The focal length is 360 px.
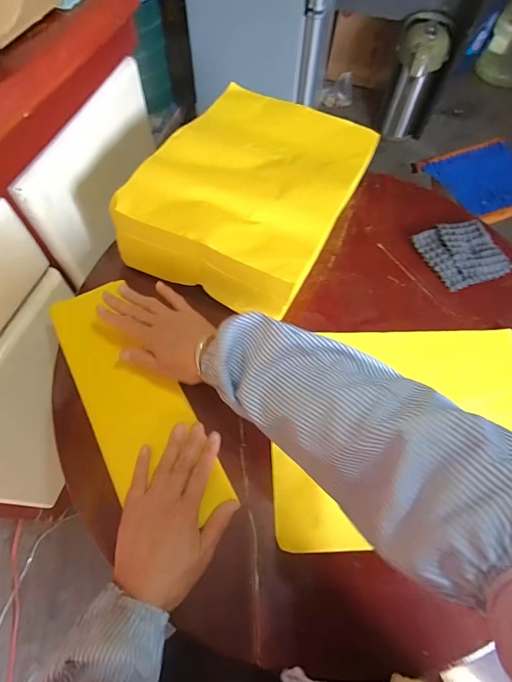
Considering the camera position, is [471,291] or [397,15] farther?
[397,15]

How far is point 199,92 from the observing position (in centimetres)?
115.2

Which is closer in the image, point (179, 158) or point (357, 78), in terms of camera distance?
point (179, 158)

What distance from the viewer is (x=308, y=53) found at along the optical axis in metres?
1.005

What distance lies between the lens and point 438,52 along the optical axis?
4.334ft

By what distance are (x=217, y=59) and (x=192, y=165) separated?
827 mm

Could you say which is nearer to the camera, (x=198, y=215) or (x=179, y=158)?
(x=198, y=215)

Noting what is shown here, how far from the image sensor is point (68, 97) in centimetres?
48.0

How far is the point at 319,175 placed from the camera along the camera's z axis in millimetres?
511

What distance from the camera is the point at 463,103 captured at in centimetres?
164.0

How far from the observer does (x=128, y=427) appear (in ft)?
1.467

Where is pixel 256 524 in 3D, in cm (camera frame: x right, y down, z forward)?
(0.0, 20.3, 40.2)

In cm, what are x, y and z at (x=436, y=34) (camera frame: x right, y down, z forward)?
(63.9, -108.8, 128.4)

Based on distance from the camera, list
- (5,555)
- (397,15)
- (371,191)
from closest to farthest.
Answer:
(371,191) < (5,555) < (397,15)

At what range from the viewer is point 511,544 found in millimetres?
193

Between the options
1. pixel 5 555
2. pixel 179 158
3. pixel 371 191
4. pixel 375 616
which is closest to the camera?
pixel 375 616

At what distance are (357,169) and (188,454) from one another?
455 millimetres

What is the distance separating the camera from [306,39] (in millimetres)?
979

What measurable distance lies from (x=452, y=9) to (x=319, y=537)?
72.39 inches

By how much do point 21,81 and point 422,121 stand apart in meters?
1.604

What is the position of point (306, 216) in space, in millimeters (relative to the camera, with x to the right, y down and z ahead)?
(65, -162, 473)

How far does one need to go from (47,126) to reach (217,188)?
22.9 centimetres

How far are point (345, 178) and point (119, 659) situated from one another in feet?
1.906
